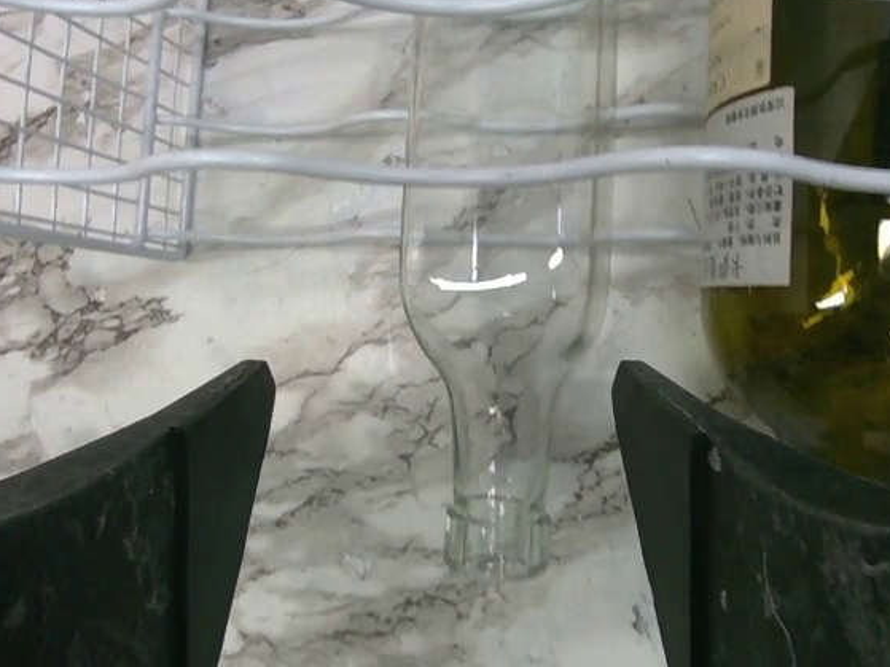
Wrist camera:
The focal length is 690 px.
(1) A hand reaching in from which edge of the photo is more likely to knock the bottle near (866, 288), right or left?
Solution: right
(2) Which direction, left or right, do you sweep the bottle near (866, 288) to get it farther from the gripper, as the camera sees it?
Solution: right
